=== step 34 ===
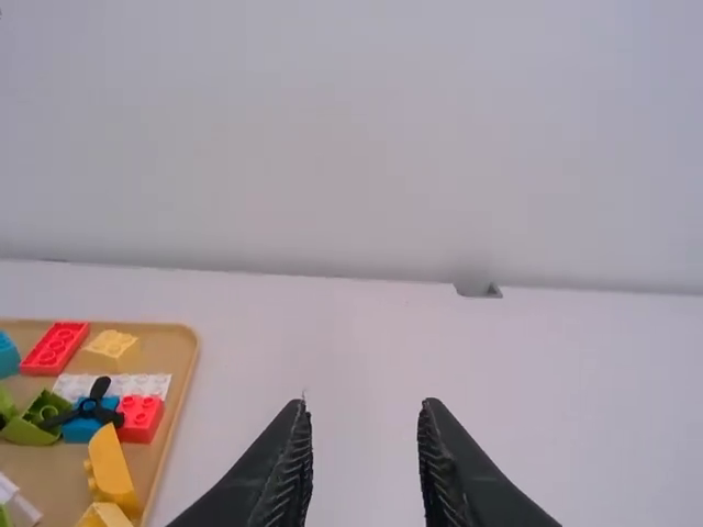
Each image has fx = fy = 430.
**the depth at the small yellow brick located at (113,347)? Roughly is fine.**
The depth is 0.41 m.

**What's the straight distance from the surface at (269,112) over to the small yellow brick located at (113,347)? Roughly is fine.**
My estimate is 0.31 m.

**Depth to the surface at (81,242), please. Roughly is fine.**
I'd estimate 0.57 m.

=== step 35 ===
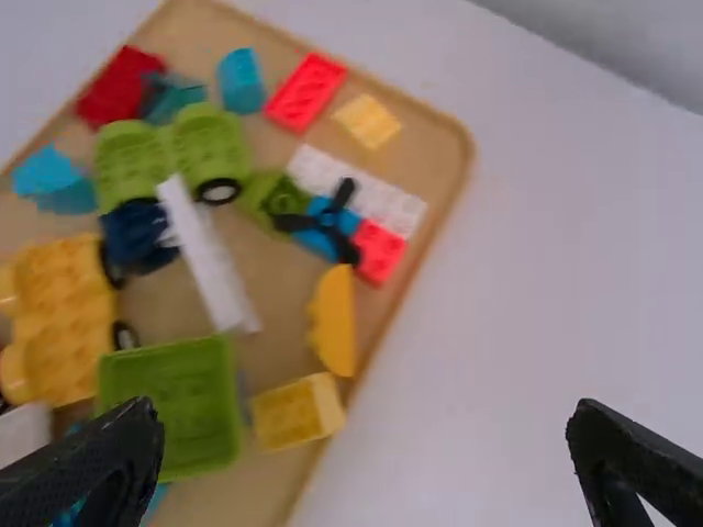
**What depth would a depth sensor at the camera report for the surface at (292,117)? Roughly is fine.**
About 0.30 m from the camera.

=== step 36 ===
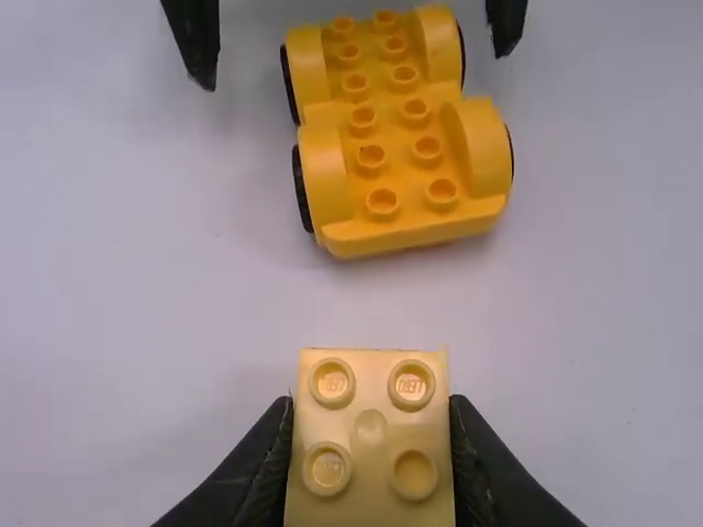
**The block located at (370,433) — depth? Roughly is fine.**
The block located at (370,433) sits about 0.09 m away.

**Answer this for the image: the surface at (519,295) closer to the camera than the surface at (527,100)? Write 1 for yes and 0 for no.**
1

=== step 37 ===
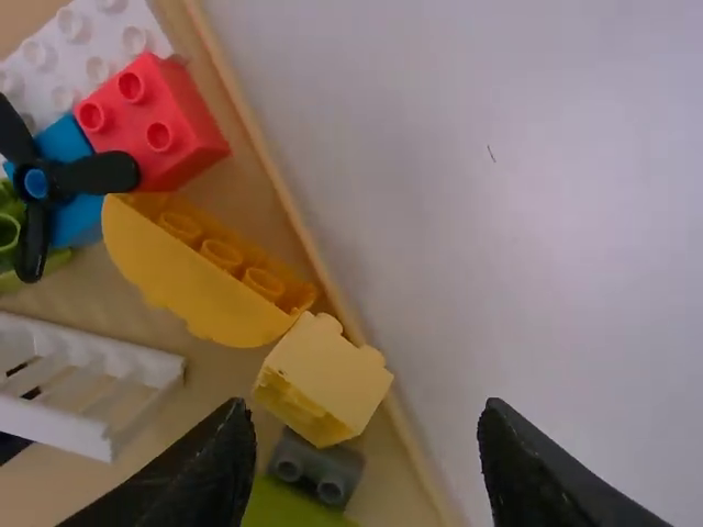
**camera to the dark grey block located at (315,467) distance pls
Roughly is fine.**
It's 0.14 m away.

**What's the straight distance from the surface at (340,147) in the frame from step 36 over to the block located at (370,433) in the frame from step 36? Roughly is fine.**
Looks like 0.07 m.

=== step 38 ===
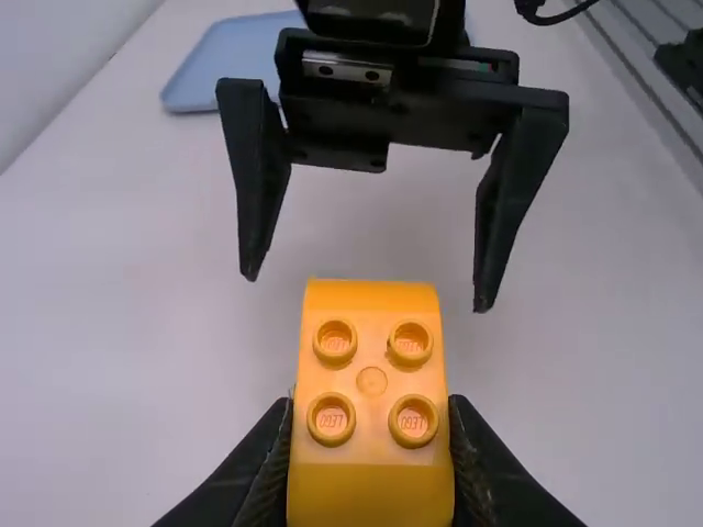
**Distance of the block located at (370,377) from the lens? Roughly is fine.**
0.09 m from the camera.

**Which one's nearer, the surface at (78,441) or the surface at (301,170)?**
The surface at (78,441) is closest.

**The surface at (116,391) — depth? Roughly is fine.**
Approximately 0.27 m.

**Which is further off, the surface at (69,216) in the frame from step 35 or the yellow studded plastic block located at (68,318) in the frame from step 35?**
Looks like the surface at (69,216) in the frame from step 35.

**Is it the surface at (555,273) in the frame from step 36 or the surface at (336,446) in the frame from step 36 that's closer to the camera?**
The surface at (336,446) in the frame from step 36 is the nearer one.

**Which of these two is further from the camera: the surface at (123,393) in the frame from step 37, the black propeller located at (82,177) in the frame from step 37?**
The surface at (123,393) in the frame from step 37, by depth.

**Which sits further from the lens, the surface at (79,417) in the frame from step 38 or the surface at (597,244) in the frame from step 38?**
The surface at (597,244) in the frame from step 38 is the farther one.

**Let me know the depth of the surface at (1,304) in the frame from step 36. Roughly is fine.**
Its depth is about 0.13 m.

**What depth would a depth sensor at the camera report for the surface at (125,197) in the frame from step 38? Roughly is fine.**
0.40 m.

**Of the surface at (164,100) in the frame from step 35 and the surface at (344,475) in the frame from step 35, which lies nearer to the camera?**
The surface at (344,475) in the frame from step 35 sits closer.

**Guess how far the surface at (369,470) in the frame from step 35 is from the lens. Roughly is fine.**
I'd estimate 0.25 m.

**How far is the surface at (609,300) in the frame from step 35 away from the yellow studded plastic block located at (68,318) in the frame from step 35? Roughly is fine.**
I get 0.34 m.

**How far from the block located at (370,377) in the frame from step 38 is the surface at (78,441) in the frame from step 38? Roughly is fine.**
~0.25 m

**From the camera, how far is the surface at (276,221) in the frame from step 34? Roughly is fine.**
Close to 0.58 m.

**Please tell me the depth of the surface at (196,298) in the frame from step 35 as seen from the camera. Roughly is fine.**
Approximately 0.27 m.

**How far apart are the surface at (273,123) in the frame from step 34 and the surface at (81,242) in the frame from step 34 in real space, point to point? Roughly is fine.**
It's about 0.31 m.

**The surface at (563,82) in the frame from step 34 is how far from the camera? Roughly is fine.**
That's 0.51 m.

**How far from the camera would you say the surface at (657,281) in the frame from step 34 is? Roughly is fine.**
I'd estimate 0.68 m.

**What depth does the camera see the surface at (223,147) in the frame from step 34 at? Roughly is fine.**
Looks like 0.52 m.

